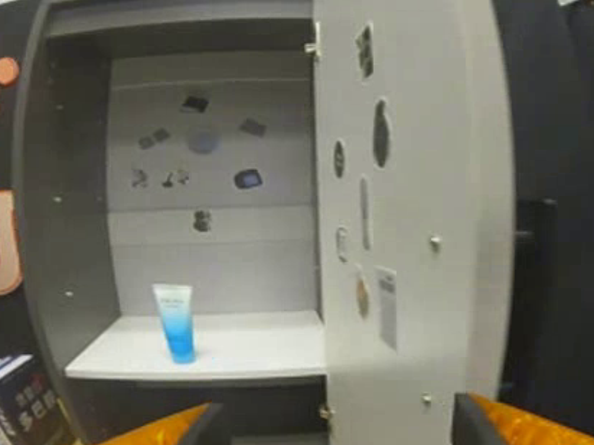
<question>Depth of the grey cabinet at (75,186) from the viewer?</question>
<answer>27.3 inches.</answer>
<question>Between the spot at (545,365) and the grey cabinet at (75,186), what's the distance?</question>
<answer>50.2 inches.</answer>
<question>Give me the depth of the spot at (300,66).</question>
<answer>32.7 inches.</answer>
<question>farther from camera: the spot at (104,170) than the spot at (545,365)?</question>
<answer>No.</answer>
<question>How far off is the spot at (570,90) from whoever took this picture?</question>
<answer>43.1 inches.</answer>
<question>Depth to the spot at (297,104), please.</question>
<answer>33.0 inches.</answer>
